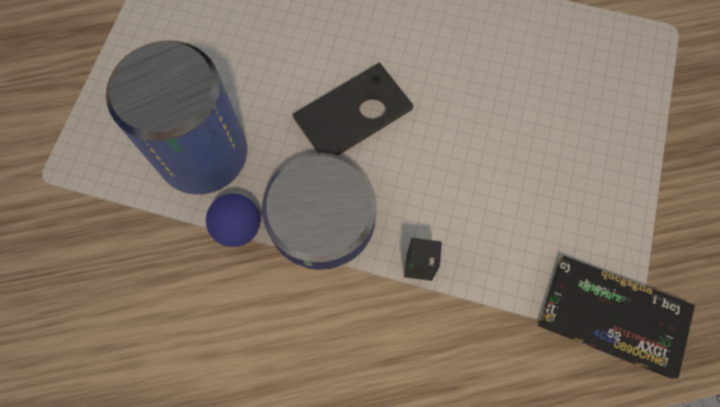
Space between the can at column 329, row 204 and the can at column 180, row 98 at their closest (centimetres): 3.3
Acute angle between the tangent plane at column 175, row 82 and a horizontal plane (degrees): 0
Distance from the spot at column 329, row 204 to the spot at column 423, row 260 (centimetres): 8.2
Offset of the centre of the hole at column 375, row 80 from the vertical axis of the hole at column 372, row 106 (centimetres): 2.4
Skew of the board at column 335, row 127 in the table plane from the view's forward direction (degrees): 56
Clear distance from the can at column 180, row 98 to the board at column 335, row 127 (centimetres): 4.2
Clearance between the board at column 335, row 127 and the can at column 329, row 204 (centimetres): 0.4
